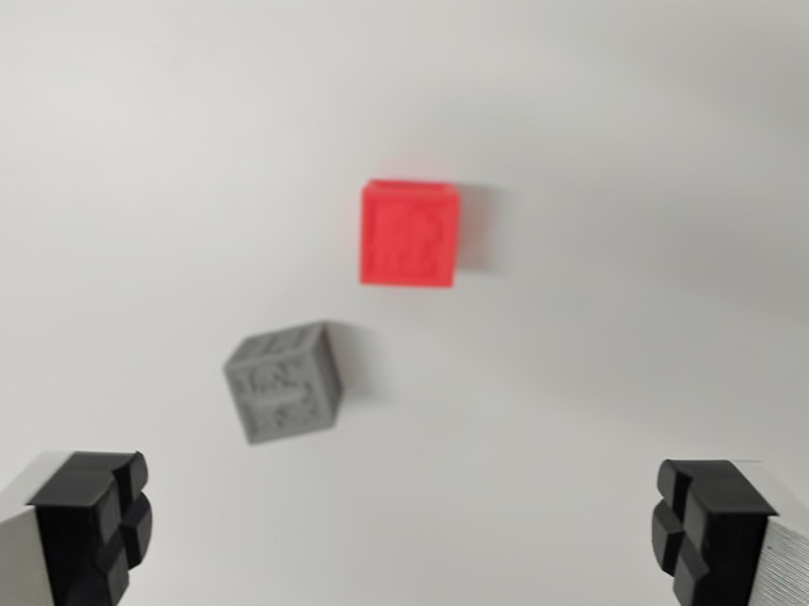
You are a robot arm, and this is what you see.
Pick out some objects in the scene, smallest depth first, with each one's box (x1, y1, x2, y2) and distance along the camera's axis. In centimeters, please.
red cube: [360, 181, 460, 287], 35.6 cm
gray cube: [224, 322, 343, 443], 38.1 cm

